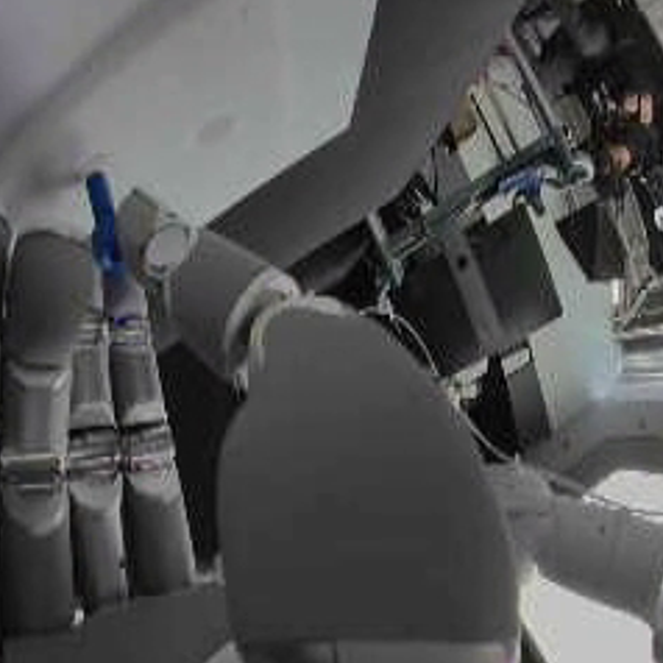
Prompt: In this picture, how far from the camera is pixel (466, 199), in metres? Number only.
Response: 1.100

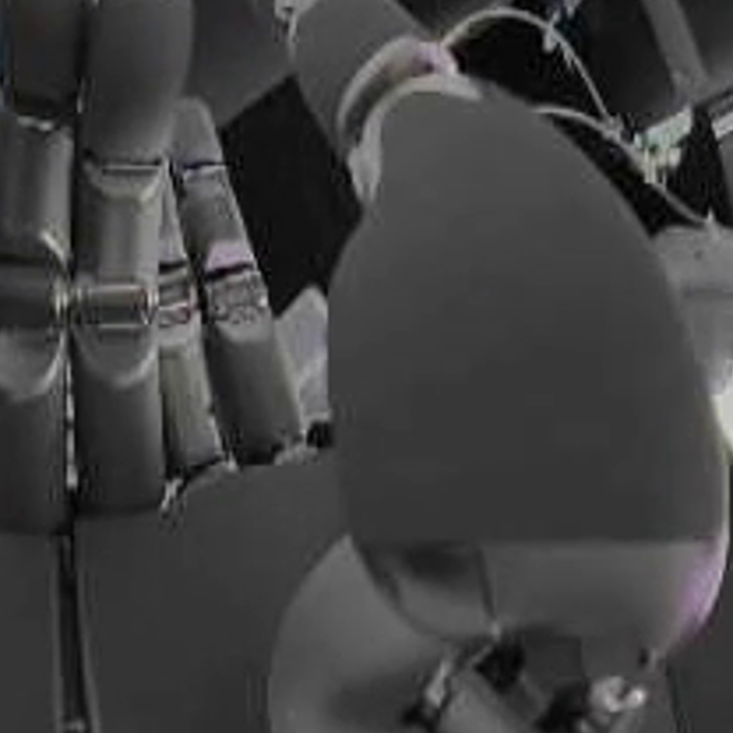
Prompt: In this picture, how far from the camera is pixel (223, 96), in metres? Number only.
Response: 0.512

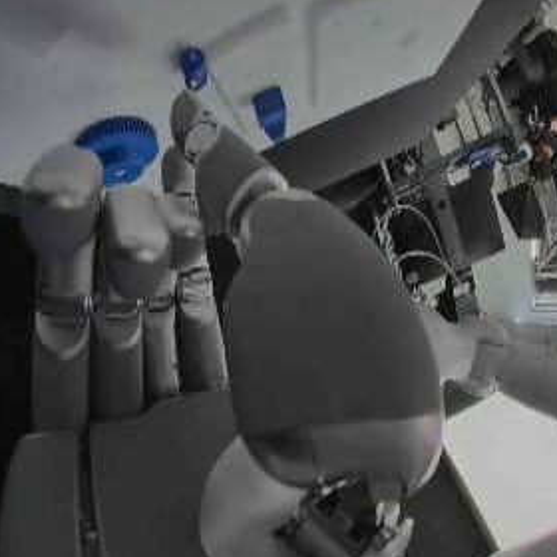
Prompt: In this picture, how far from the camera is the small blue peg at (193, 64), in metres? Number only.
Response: 0.111

